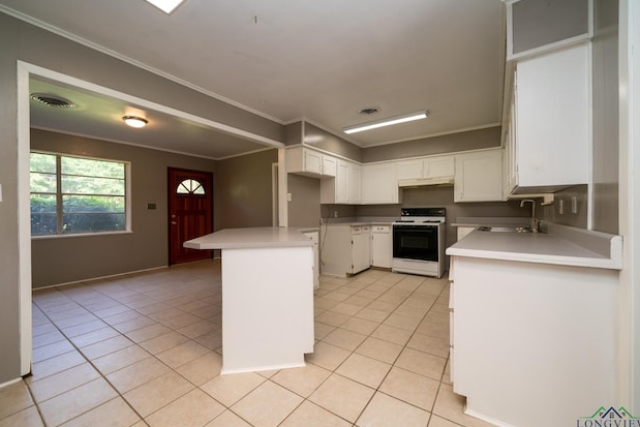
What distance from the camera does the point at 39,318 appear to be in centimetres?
275

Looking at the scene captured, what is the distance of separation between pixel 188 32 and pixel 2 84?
4.10 feet

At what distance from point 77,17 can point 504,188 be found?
16.5 feet

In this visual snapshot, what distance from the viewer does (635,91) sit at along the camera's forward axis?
99cm

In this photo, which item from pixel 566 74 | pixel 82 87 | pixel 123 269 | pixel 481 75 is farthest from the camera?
pixel 123 269

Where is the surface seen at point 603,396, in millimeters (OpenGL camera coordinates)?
(1231, -796, -1126)

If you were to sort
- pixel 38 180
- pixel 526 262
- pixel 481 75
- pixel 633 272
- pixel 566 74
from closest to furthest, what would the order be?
pixel 633 272 → pixel 526 262 → pixel 566 74 → pixel 481 75 → pixel 38 180

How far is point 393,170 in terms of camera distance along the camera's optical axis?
197 inches

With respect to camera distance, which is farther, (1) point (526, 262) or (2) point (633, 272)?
(1) point (526, 262)

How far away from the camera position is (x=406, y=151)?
4.89 m

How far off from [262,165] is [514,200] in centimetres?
466

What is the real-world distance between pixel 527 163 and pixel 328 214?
11.4ft

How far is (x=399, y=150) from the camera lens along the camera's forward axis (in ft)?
16.3

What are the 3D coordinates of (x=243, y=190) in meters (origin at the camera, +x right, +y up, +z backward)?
(-1.76, 0.52, -5.81)

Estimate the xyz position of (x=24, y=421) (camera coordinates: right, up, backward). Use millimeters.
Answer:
(-1632, -1146, -1379)

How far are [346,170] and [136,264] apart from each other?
451 cm

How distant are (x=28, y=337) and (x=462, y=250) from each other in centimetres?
291

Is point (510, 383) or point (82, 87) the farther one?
point (82, 87)

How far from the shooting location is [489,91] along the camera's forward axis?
3.00 meters

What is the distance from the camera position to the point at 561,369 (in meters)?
1.20

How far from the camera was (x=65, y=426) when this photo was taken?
1.35 m

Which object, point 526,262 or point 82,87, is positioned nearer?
point 526,262

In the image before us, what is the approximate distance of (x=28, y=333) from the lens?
5.73 feet
